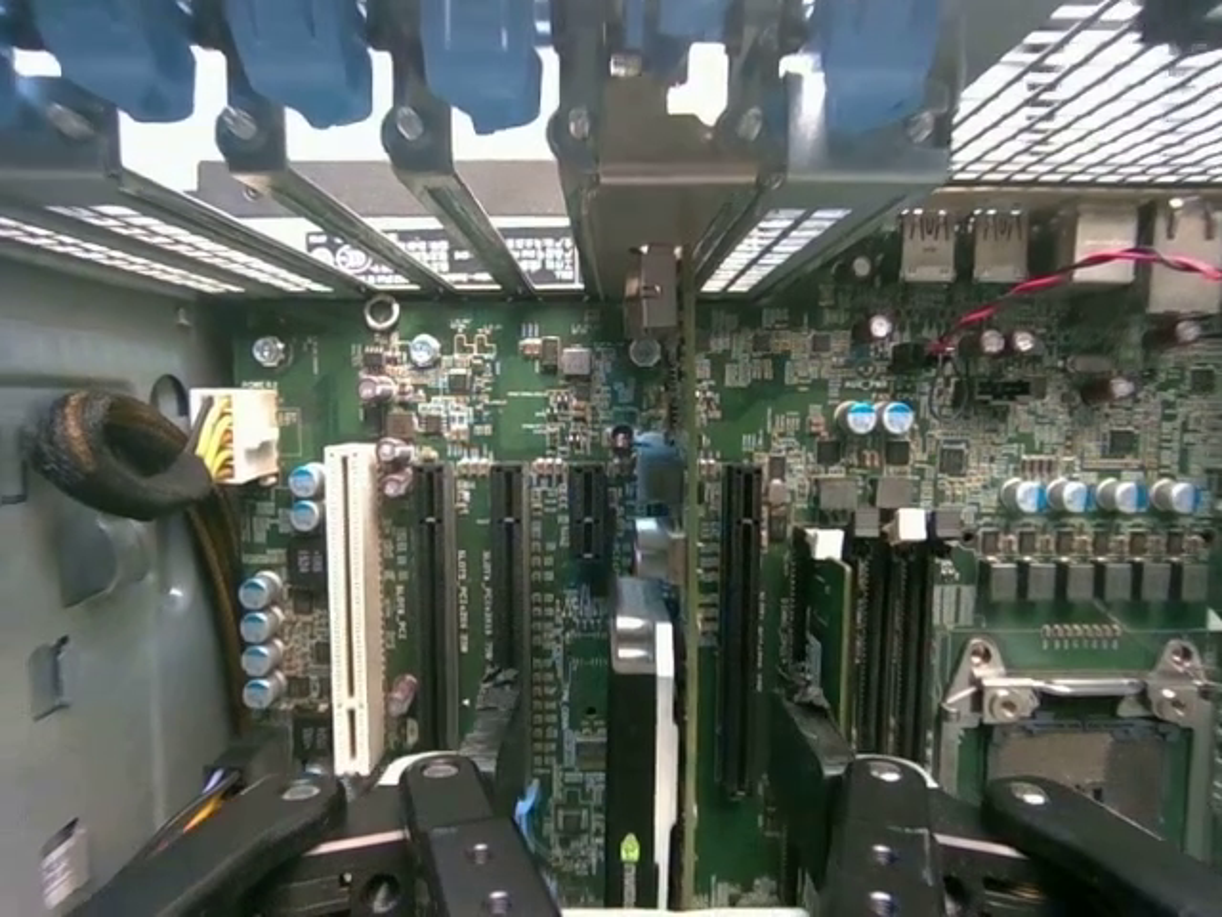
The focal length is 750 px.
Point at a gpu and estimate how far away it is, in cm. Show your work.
Location: (644, 709)
Endpoints: (607, 741), (677, 742)
Apparent size = sqrt((677 - 607)^2 + (742 - 741)^2) = 70 px
Physical size ≈ 1.3 cm
Distance = focal length * physical size / apparent size = 750 * 1.3 / 70 = 13.9 cm
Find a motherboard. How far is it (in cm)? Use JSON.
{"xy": [955, 440], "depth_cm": 20.1}
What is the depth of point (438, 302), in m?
0.20
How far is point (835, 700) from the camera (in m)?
0.18
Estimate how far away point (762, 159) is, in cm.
9.1
